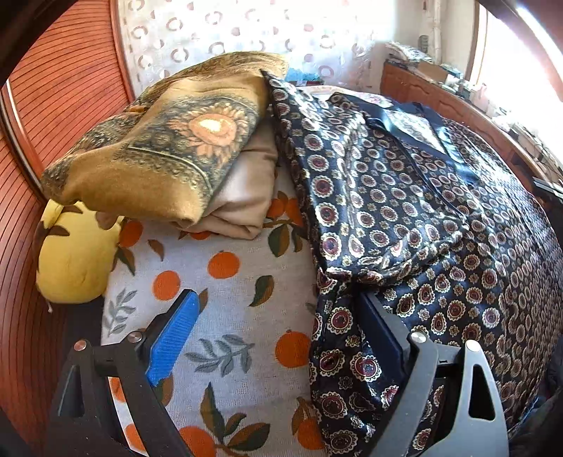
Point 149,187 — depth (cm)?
9.2 cm
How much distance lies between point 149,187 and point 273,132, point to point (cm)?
11.6 cm
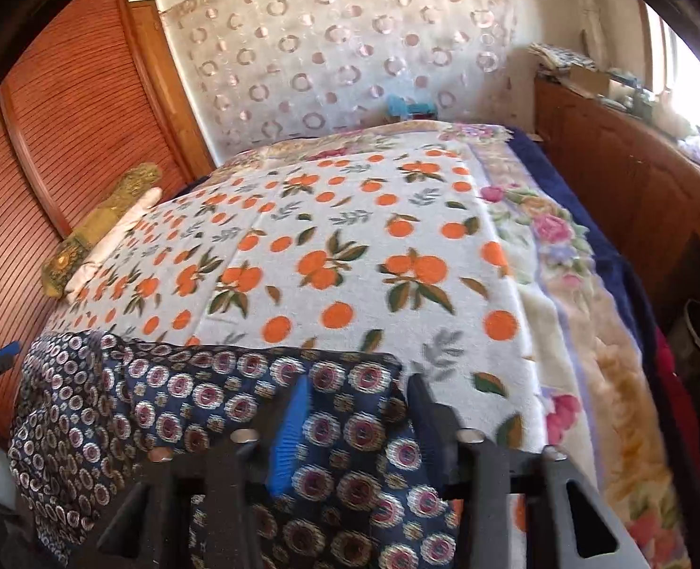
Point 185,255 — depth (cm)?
32.2 cm
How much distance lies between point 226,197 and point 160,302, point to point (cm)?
20.4 cm
